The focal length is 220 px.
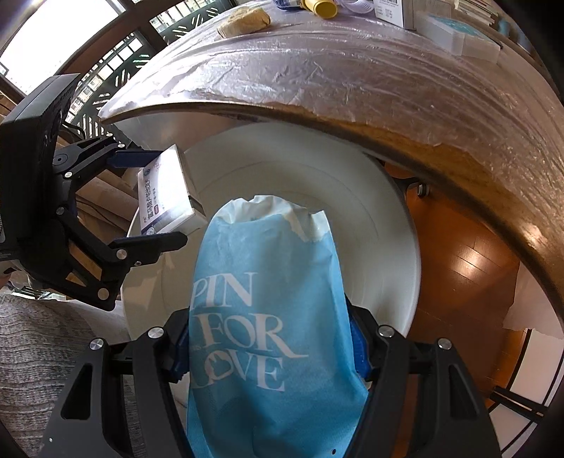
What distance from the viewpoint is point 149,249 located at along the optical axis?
0.355ft

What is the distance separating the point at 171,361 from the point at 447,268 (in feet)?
2.509

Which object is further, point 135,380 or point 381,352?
point 381,352

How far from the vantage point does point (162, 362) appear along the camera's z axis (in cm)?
6.1

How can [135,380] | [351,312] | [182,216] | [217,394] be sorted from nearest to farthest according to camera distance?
[135,380], [217,394], [351,312], [182,216]

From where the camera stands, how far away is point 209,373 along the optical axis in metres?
0.071

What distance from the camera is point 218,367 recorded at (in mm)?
73

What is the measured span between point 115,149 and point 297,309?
185mm

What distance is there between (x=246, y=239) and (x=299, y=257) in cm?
2.5

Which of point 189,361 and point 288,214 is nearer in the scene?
point 189,361

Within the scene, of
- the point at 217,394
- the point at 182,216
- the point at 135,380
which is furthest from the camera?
the point at 182,216

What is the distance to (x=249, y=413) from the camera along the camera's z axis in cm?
6.4

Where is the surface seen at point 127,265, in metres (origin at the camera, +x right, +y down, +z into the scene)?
(-0.079, 0.014, 0.099)

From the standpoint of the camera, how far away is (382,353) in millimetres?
65

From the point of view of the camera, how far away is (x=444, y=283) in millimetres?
524

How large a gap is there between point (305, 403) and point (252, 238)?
2.88 inches

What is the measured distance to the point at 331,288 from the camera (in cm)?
9.1

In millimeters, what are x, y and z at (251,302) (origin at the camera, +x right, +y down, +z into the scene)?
(-8, 25, 83)

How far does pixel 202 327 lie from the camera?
82 mm

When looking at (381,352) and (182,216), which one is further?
(182,216)

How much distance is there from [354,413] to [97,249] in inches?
5.31

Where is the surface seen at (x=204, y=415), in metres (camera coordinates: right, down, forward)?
(-0.026, 0.068, 0.061)

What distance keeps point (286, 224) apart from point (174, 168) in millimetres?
92
